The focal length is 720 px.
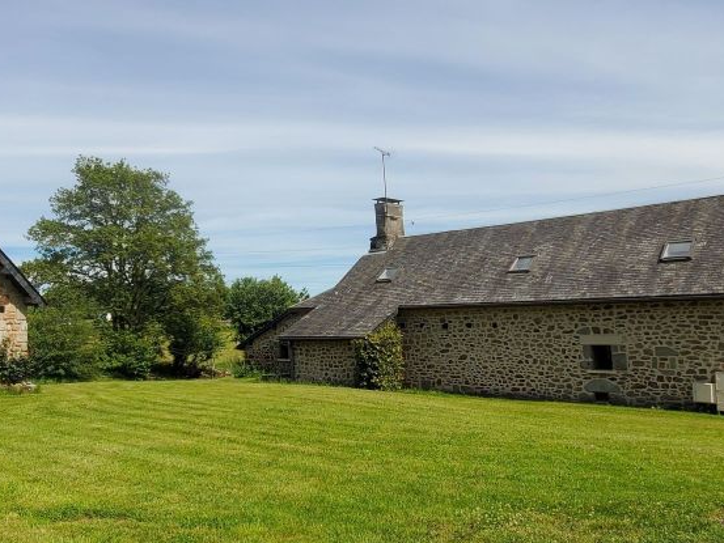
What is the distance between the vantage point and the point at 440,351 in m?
22.4

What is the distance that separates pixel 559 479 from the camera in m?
7.92

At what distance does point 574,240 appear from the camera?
22.5 meters

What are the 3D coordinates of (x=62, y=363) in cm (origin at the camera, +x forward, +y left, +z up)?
(2536, 1105, -339)

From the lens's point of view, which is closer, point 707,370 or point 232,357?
point 707,370

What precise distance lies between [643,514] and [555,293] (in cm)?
1399

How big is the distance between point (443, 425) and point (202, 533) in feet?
22.9

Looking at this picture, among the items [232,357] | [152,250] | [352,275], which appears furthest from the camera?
[232,357]

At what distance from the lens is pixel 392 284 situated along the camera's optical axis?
2514 centimetres

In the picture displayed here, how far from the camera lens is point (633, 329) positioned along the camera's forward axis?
744 inches

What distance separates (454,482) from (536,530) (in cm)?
180

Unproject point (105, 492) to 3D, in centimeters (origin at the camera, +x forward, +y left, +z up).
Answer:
(685, 254, -219)

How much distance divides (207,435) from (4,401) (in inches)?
267

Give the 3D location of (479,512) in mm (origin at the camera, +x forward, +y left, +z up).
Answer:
(6485, -1023, -2128)

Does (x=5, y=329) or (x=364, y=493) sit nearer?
(x=364, y=493)

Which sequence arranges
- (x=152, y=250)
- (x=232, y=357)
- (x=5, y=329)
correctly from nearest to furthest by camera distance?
(x=5, y=329) → (x=152, y=250) → (x=232, y=357)

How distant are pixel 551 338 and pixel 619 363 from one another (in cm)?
185

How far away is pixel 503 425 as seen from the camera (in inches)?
491

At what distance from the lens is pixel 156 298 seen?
34253mm

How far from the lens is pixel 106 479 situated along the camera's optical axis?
7425mm

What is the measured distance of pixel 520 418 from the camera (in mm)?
14101

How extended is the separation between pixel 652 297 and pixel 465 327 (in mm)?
5425

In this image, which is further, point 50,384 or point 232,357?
point 232,357
